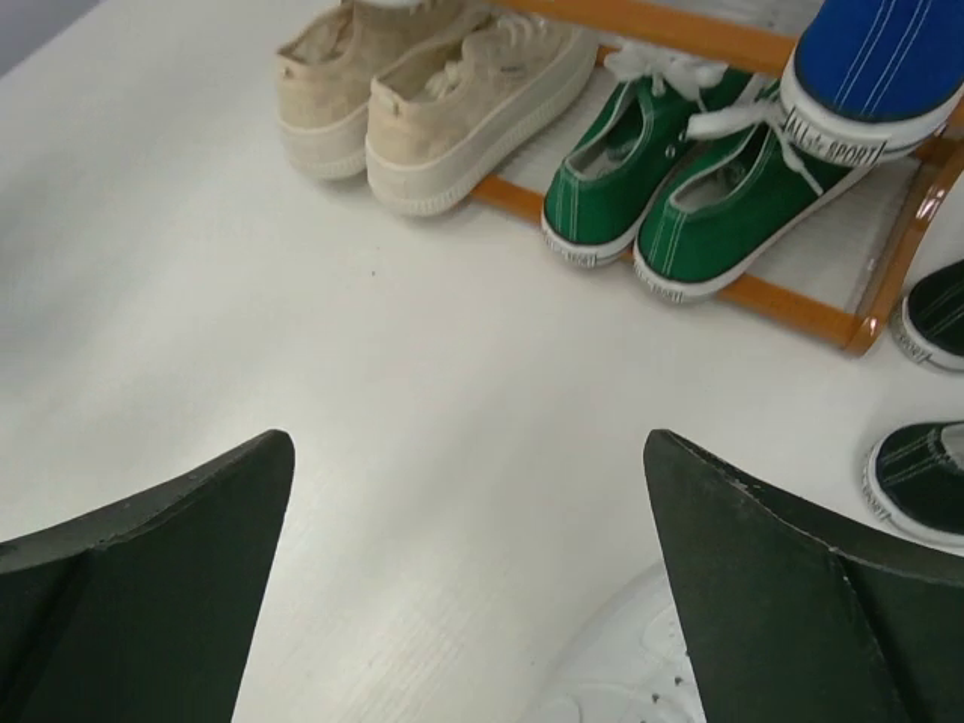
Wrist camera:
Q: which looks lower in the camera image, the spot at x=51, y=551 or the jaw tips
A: The spot at x=51, y=551.
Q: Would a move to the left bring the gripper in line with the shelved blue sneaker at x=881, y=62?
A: No.
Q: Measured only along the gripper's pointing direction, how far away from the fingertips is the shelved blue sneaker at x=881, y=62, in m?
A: 0.152 m.
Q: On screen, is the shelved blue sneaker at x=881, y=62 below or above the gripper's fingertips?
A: Above.
